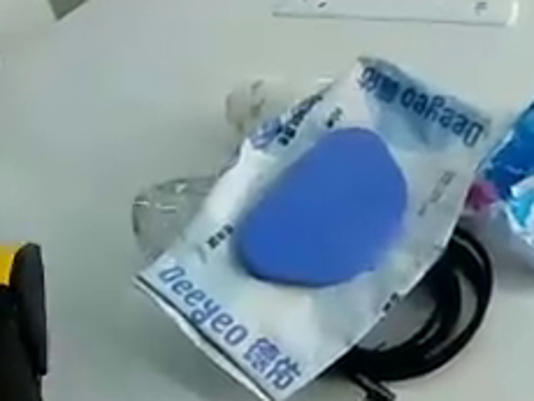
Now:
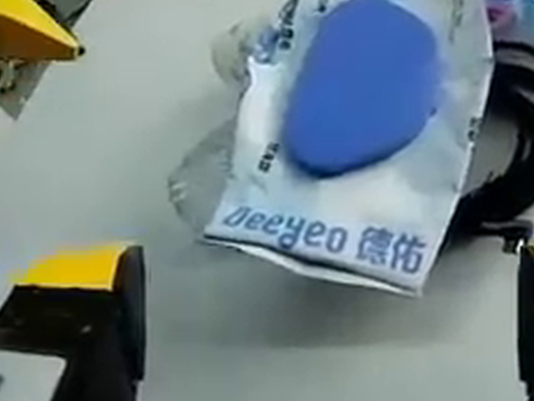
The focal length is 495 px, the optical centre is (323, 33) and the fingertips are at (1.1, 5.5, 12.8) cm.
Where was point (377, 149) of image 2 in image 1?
[307, 277]
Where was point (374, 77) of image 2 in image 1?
[338, 214]
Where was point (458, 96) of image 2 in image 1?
[397, 267]
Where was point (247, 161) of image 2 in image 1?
[202, 230]
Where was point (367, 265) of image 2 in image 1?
[249, 366]
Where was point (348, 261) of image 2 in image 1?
[236, 356]
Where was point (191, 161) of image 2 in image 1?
[166, 188]
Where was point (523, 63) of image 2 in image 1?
[473, 254]
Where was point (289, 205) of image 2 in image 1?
[214, 287]
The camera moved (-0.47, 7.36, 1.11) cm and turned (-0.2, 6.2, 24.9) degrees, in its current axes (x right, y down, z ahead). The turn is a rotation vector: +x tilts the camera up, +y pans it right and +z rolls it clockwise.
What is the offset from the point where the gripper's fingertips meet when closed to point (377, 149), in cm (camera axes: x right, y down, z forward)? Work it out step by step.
In image 1: (307, 277)
Lens distortion: too large to triangulate
Depth by eye ~ 24.0 cm
Right of the camera ~ 2.7 cm
Down from the camera ~ 5.8 cm
Offset = (right, down, depth) - fingertips = (2.7, 5.8, 24.0) - (1.1, 5.5, 12.8) = (1.6, 0.3, 11.2) cm
Would the fingertips close on that exact spot? no
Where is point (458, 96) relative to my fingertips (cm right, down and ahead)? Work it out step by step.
In image 1: (397, 267)
Lens distortion: too large to triangulate
Depth by eye ~ 24.9 cm
Right of the camera ~ 7.0 cm
Down from the camera ~ 3.2 cm
Offset = (right, down, depth) - fingertips = (7.0, 3.2, 24.9) - (1.1, 5.5, 12.8) = (5.9, -2.3, 12.1) cm
Would the fingertips close on that exact spot? no
